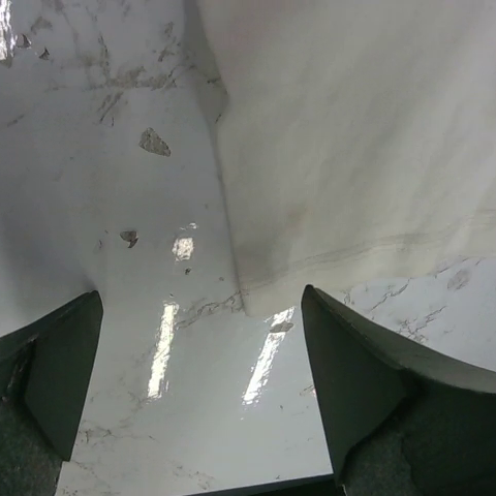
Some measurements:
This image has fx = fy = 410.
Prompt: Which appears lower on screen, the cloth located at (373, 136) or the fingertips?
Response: In the image, the fingertips appear lower than the cloth located at (373, 136).

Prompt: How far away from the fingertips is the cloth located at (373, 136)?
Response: That's about 0.085 meters.

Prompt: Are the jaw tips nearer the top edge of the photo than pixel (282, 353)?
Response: Yes.

